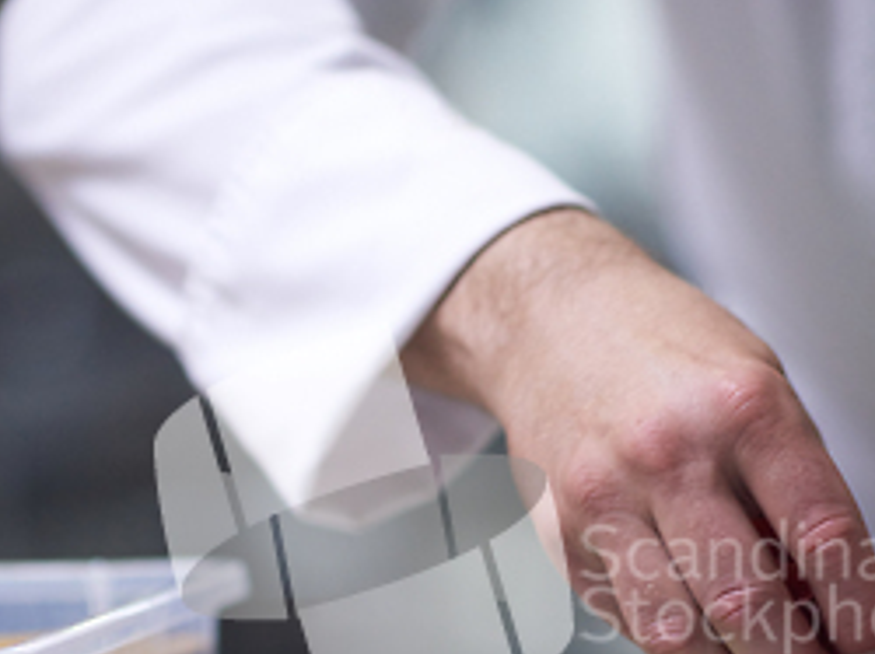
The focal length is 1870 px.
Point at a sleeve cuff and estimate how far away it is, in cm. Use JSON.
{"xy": [348, 285], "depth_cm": 53.7}
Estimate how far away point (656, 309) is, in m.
0.44
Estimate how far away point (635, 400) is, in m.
0.41
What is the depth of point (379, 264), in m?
0.52
